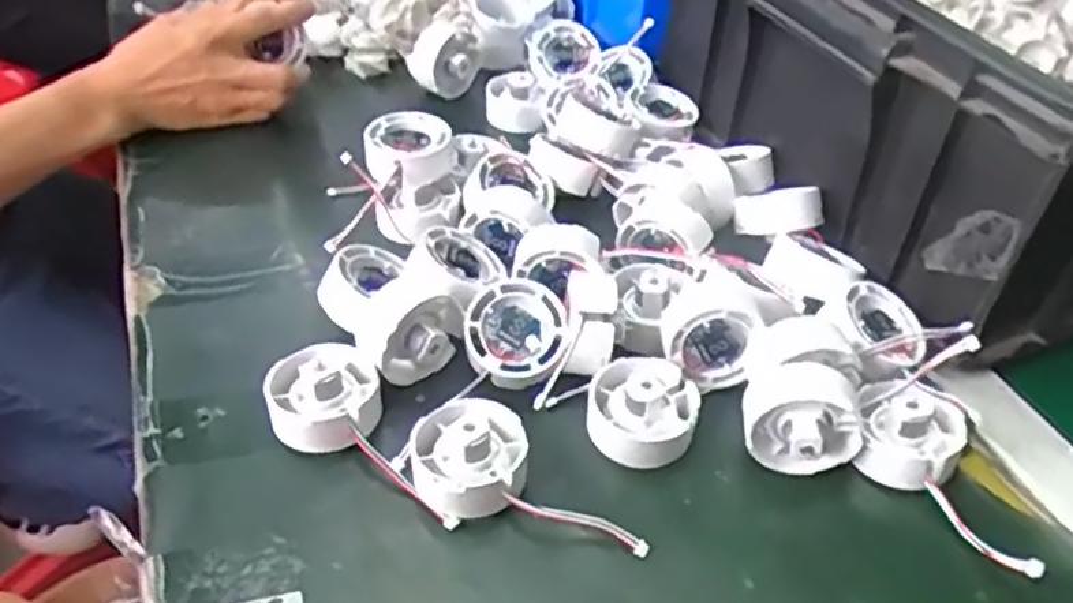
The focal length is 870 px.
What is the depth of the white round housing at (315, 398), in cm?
43.7
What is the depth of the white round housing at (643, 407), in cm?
44.3
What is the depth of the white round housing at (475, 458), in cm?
41.5
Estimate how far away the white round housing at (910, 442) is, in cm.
43.0
